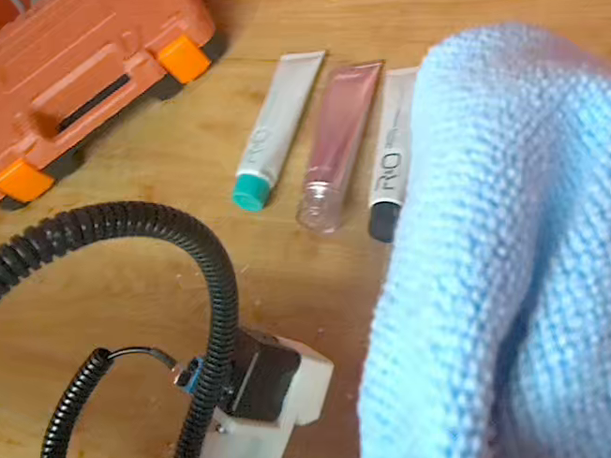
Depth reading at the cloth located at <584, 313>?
The cloth located at <584, 313> sits about 75 millimeters away.
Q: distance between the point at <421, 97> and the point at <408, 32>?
approx 513 millimeters
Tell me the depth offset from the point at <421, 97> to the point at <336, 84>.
My estimate is 485 millimeters.
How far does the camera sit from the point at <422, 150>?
90 millimeters.
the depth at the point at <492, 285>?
Maybe 75 millimeters.
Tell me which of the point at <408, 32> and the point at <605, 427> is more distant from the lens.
The point at <408, 32> is more distant.
